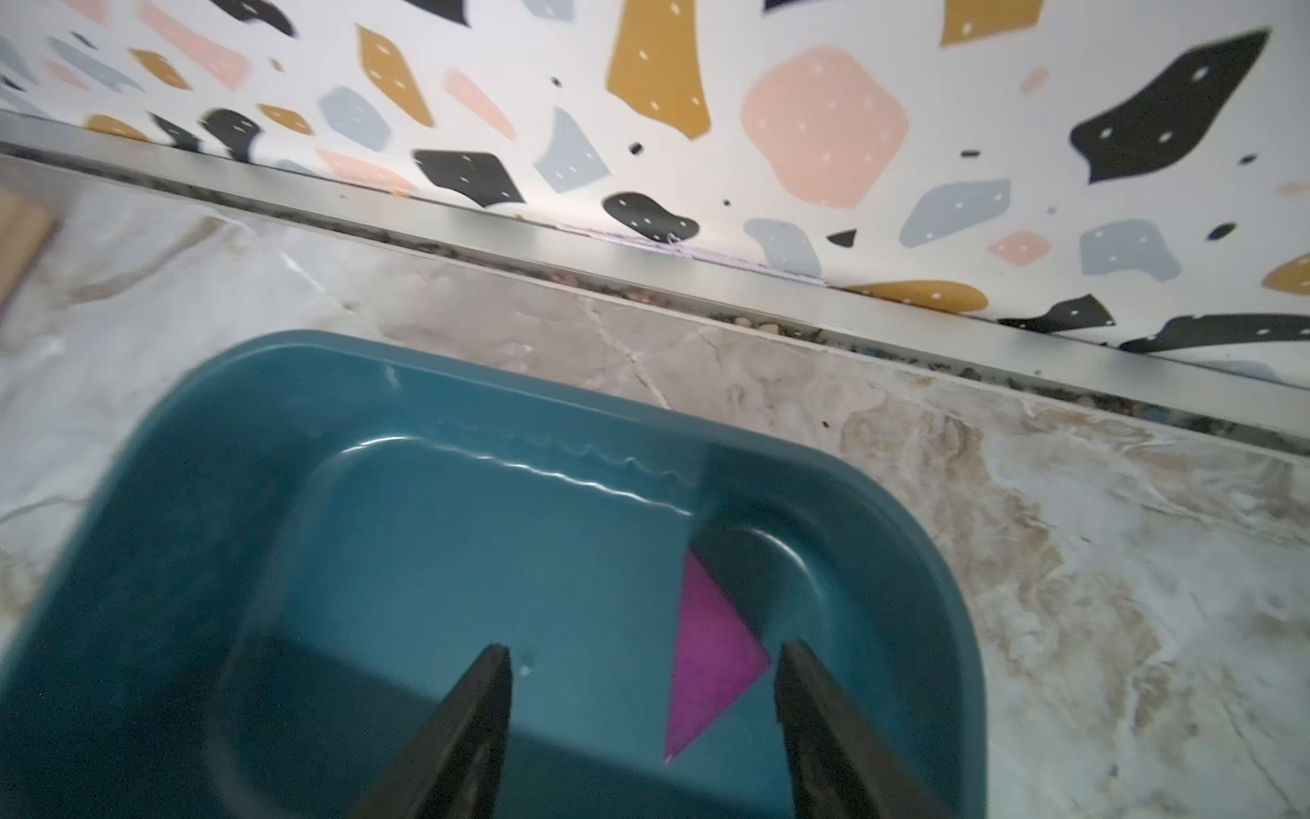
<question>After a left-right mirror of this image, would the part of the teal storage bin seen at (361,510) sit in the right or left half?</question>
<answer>right</answer>
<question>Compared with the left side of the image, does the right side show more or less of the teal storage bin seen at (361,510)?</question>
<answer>less</answer>
